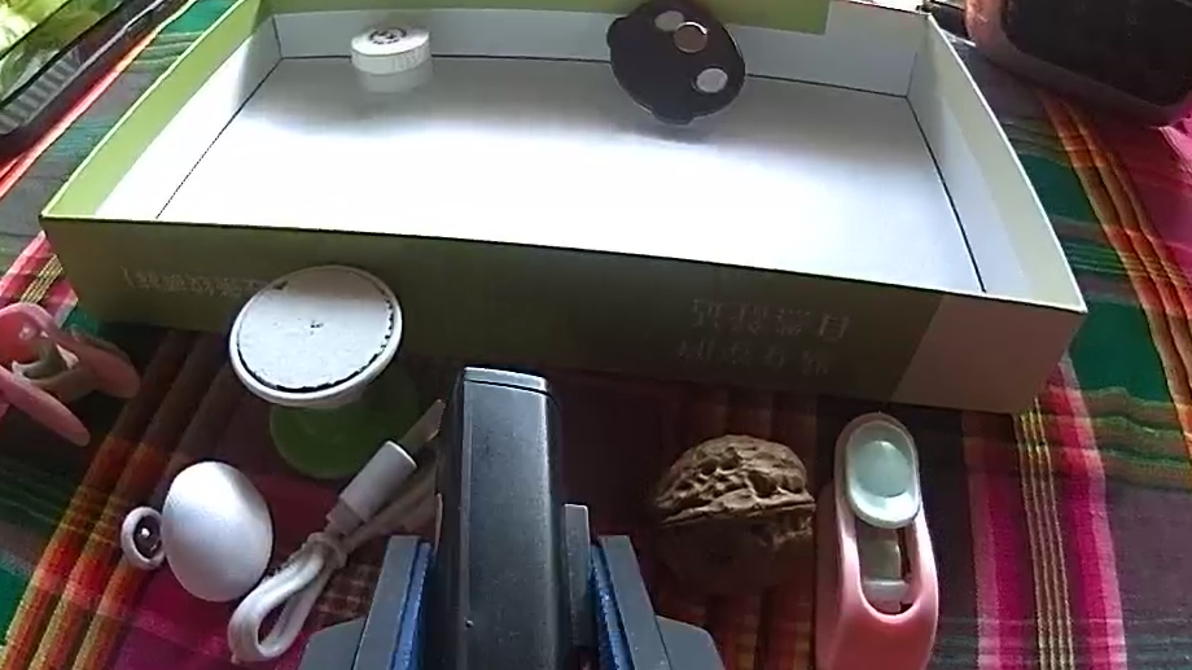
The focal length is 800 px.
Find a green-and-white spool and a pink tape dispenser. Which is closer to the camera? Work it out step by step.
Green-and-white spool: at (319, 341), depth ≈ 14.7 cm
Pink tape dispenser: at (876, 568), depth ≈ 12.4 cm
Depths: 12.4 < 14.7
Closer to the camera: pink tape dispenser
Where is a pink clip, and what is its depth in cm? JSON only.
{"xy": [40, 367], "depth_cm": 17.3}
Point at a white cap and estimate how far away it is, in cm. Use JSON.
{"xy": [390, 56], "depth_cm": 24.6}
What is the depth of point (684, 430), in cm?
16.7
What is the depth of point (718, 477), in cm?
13.3
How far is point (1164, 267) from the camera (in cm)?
19.4
